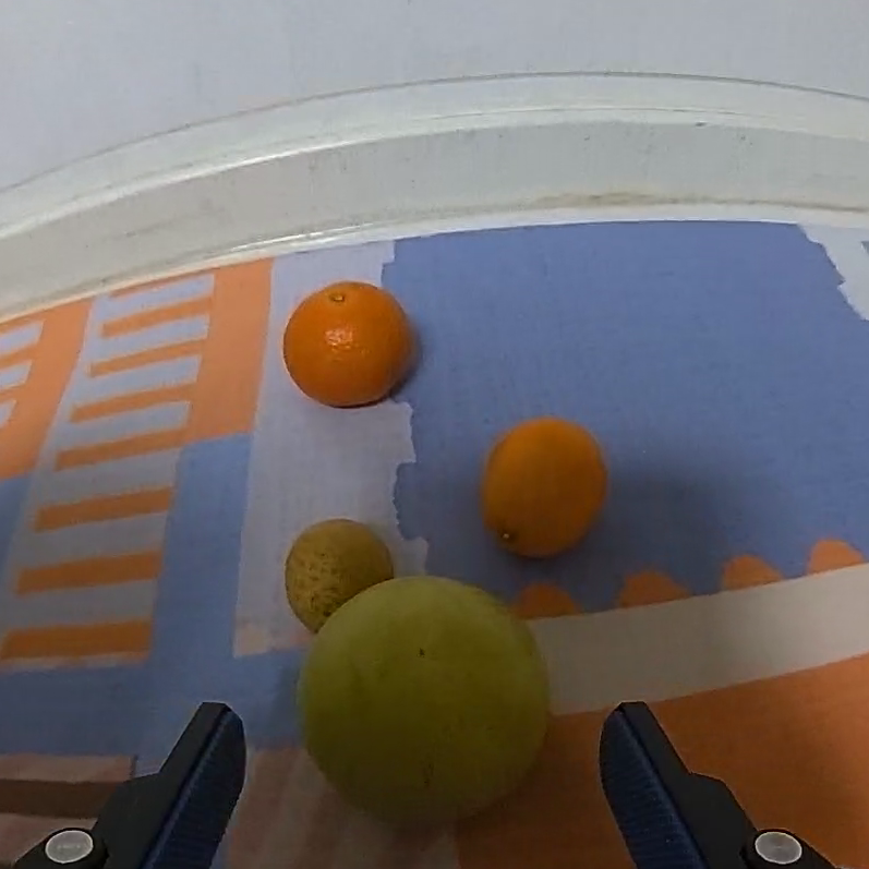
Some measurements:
<question>Switching sharp focus from the smaller orange at (348, 334) to the green fruit at (421, 694), should the focus distance move nearer or farther?
[A] nearer [B] farther</question>
<answer>A</answer>
<question>For the smaller orange at (348, 334) and the green fruit at (421, 694) to be equally far from the camera by moving only the green fruit at (421, 694), should the green fruit at (421, 694) go away from the camera or toward the camera?
[A] toward the camera [B] away from the camera</question>
<answer>B</answer>
